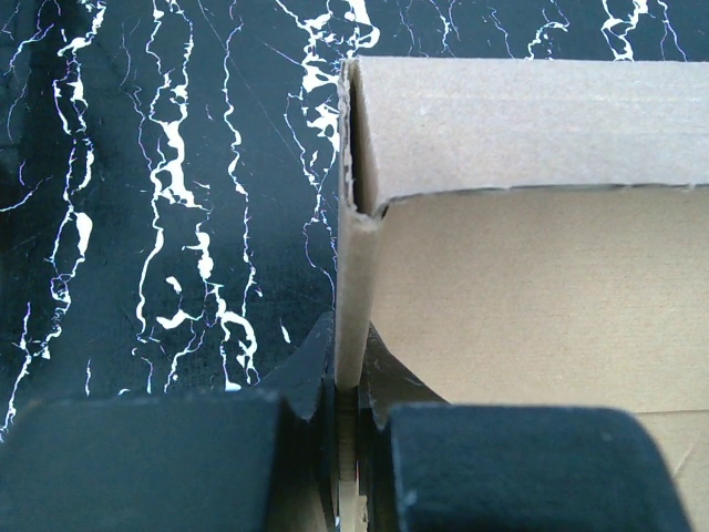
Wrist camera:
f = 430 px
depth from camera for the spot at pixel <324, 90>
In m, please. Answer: 0.287 m.
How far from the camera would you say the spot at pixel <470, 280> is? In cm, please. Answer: 15.2 cm.
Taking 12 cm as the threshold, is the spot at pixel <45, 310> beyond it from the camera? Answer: Yes.
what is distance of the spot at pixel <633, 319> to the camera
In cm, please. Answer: 17.1 cm.
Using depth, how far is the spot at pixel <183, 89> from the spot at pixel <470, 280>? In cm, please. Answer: 23.5 cm.
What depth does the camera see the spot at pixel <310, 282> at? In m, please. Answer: 0.245 m.
